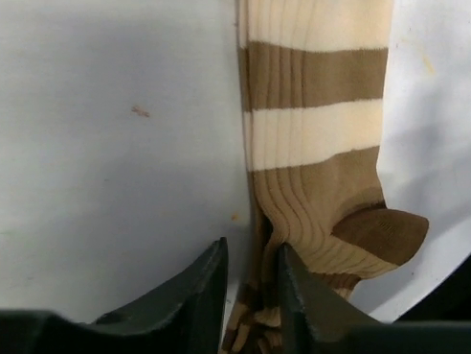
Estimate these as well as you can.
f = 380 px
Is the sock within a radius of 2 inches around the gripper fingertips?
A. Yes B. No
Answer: B
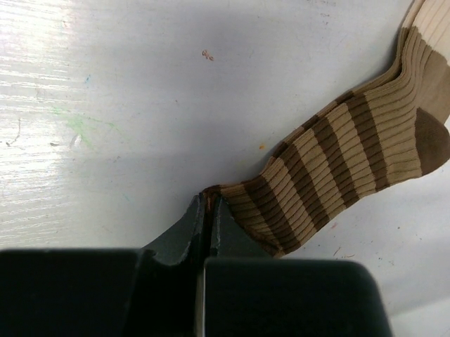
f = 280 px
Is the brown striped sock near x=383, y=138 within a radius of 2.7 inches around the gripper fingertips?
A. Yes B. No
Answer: B
